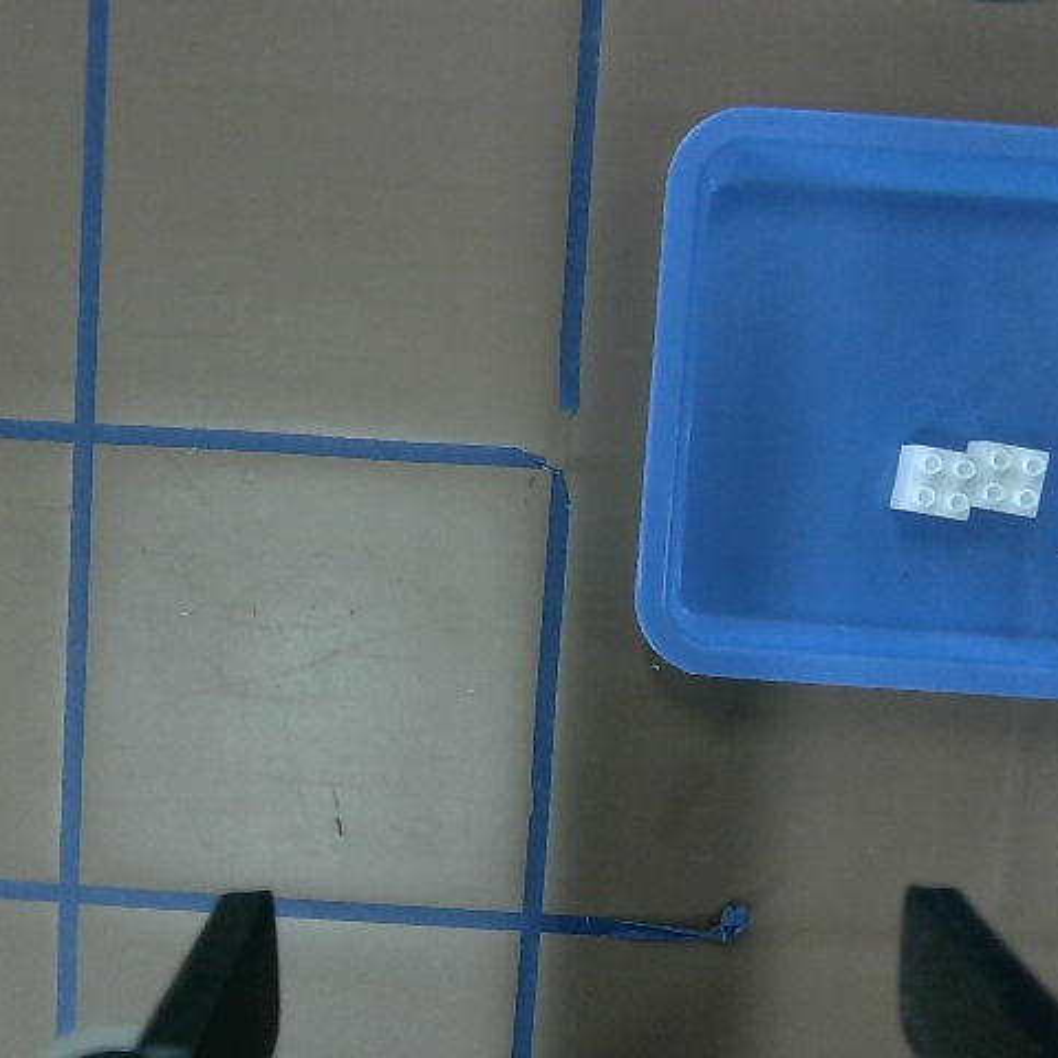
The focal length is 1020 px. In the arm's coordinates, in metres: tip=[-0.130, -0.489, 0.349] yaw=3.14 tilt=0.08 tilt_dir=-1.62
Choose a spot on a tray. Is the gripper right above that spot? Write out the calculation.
Tray: pixel (884, 285)
Where the gripper would land: (543, 624)
Gap right in the picture ≈ 0.172 m
Gap up in the picture ≈ 0.165 m
Picture right, in the arm's axes = (cos(yaw), sin(yaw)) = (cos(3.14), sin(3.14)) = (-1.000, 0.002)
Picture up, in the arm's axes = (-sin(yaw), cos(yaw)) = (-0.002, -1.000)
Move = gap right × picture right + gap up × picture up = 0.172 × (-1.000, 0.002) + 0.165 × (-0.002, -1.000) = (-0.172, -0.165) m
Goal = tip + move = (-0.130, -0.489) + (-0.172, -0.165) = (-0.302, -0.654) m
Length of the move = √((-0.172)² + (-0.165)²) = 0.238 m
Lined up (within 0.02 m)? 0.238 ≥ 0.02, so no
